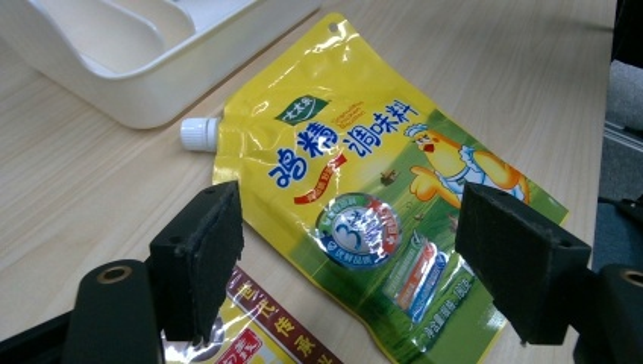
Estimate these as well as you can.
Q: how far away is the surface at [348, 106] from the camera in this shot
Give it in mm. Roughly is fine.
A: The surface at [348, 106] sits about 213 mm away.
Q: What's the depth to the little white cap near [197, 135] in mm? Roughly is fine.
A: 193 mm.
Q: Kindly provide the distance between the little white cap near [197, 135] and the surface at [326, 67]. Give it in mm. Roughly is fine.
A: Best guess: 103 mm.
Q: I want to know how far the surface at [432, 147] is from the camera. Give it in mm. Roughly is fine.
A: 195 mm from the camera.
